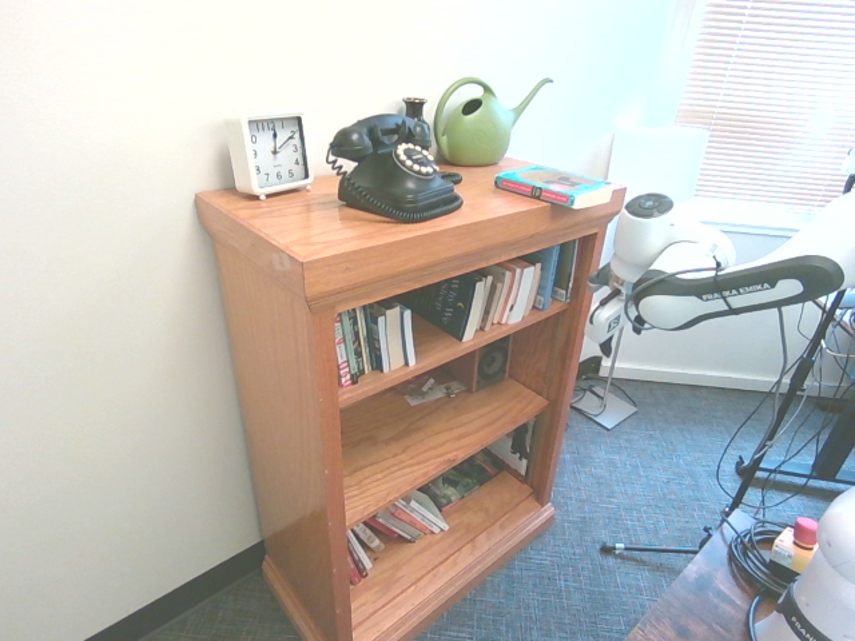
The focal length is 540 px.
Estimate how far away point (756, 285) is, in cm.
65.9
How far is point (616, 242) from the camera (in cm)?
84.5
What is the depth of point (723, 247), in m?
0.78
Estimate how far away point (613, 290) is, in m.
0.91
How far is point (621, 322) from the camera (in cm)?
96.5
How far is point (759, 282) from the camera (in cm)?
65.5
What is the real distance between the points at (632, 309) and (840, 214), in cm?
37.9
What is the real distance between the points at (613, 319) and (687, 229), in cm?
21.1
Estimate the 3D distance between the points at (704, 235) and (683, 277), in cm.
9.1
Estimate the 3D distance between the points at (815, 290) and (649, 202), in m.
0.26
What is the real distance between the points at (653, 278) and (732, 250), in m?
0.14
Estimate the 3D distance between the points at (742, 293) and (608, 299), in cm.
25.0
